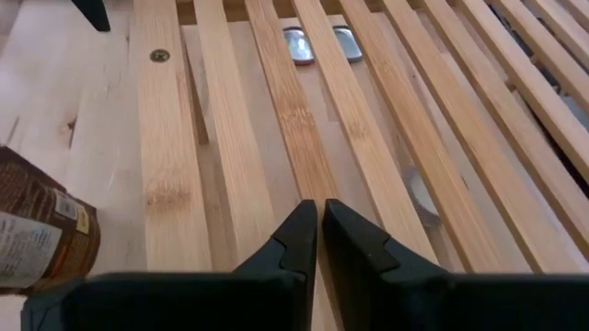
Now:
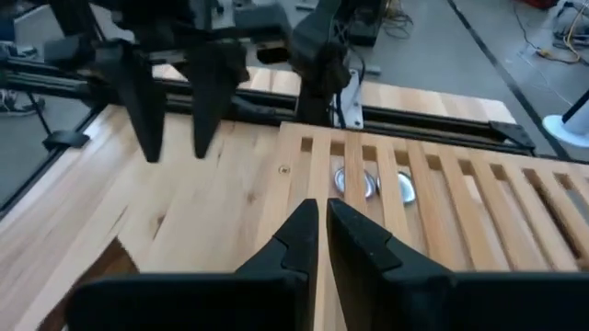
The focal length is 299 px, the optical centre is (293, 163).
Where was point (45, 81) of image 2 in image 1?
out of view
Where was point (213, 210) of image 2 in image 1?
[136, 101]
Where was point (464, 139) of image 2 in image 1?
out of view
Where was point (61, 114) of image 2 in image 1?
out of view
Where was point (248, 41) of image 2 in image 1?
moved
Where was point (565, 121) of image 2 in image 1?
out of view
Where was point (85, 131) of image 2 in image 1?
out of view
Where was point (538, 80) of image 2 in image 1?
out of view
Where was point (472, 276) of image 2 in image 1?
on the gripper
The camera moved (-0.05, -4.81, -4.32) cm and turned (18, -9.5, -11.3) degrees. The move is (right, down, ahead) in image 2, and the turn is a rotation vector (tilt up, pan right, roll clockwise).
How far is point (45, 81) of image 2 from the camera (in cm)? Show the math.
Match in image 1: out of view, so can't triangulate
Estimated depth ≈ 51.7 cm
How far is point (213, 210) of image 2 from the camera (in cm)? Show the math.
Match in image 1: (136, 101)
Lens distortion: small
Corrected for the turn = (136, 101) rotated by (-18, 9.5, 11.3) degrees = (203, 174)
Shift in y = 174 − 210 = -36 px
Pixels from centre = 174 − 163 = 11 px
Depth = (focal length × move down − pixels from centre × move ahead) ÷ shift = (299 × (-4.81) − 11 × (-4.32)) ÷ (-36) = (-1438.19 − (-47.52)) ÷ (-36) = -1390.67 ÷ (-36) = 38.6 cm
